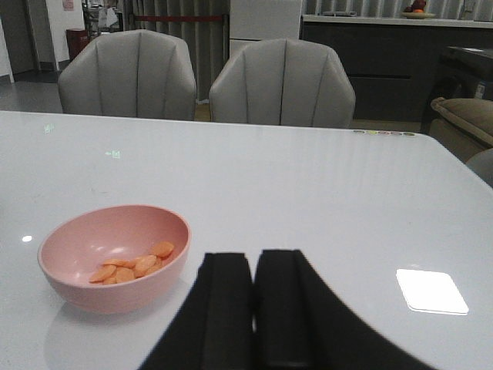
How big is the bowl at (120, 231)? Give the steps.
Actual span ≈ 12.5 cm
Edges: (44, 274), (188, 245)
Span in the image = √((188 − 44)² + (274 − 245)²) = 147 px
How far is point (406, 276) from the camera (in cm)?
41.2
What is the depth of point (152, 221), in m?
0.413
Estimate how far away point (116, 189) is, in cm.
57.8
